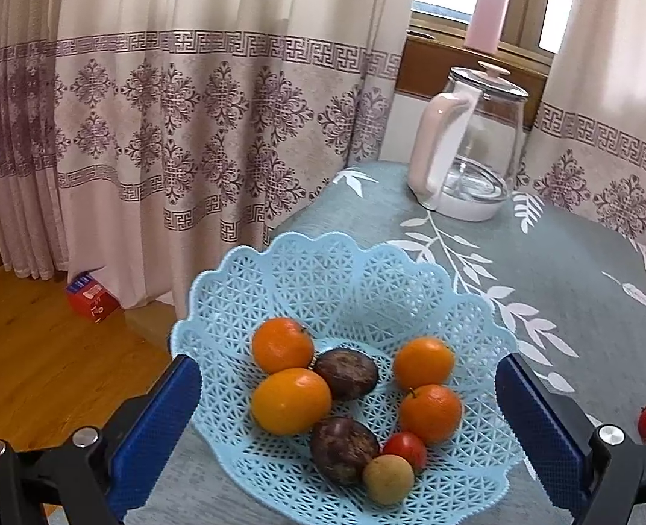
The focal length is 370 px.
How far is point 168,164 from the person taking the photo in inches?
29.05

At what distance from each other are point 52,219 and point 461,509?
4.762 feet

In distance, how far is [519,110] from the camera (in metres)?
0.405

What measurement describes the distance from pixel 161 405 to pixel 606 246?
63.0 centimetres

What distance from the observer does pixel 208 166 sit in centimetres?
78.2

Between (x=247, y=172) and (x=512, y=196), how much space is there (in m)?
0.525

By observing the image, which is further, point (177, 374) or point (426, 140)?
point (426, 140)

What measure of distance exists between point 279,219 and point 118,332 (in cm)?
74.6

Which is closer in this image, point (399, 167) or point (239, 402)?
point (239, 402)

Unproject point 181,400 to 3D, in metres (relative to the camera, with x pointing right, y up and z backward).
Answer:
(-0.042, -0.041, -0.099)

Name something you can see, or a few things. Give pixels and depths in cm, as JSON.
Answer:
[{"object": "tan round fruit", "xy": [389, 479], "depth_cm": 15.4}, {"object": "light blue lattice basket", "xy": [288, 275], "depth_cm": 26.7}, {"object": "small red tomato", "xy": [405, 448], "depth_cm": 17.7}, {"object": "pink handle", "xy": [437, 141], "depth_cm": 39.2}]

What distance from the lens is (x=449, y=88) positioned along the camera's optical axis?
41.5cm

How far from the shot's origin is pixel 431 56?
583 mm

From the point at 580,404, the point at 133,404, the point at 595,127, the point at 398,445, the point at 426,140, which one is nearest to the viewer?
the point at 133,404

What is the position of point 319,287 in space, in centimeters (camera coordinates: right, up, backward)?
(-0.3, -1.9, -27.9)

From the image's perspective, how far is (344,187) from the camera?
0.477 m

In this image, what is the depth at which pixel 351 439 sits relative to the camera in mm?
177

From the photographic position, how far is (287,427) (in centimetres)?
18.3
